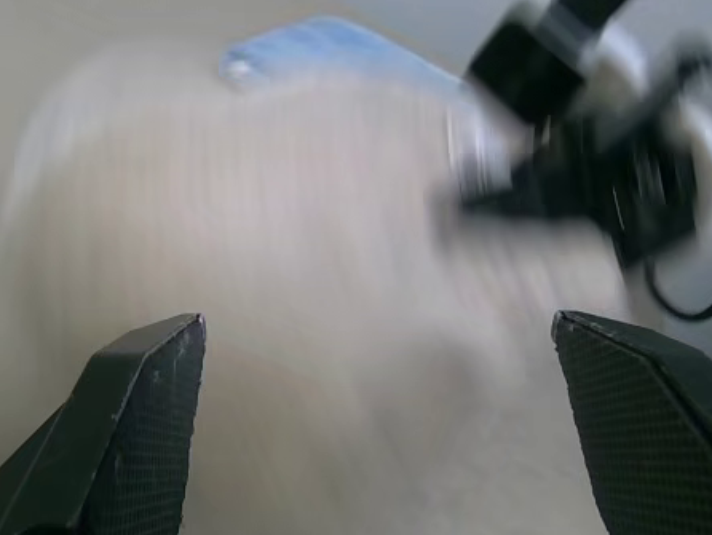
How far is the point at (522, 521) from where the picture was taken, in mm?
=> 227 mm
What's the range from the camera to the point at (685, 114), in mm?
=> 204 mm
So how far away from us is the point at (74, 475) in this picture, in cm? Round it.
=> 6 cm
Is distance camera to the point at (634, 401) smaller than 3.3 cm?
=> no
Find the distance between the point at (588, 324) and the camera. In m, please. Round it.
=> 0.10 m
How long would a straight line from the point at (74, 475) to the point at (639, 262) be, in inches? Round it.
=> 8 in
